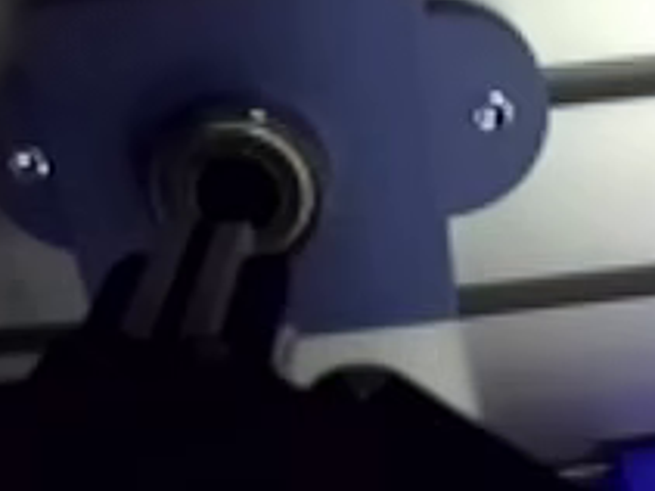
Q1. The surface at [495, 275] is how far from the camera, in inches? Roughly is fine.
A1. About 10 inches

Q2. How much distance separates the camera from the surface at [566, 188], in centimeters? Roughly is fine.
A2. About 25 centimeters

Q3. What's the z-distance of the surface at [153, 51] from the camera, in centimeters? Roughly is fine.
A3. About 21 centimeters

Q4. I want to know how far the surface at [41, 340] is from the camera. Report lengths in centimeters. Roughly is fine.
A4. About 28 centimeters

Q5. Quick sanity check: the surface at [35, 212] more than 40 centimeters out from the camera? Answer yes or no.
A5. No

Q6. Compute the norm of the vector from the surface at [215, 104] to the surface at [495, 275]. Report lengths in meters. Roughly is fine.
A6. About 0.08 meters

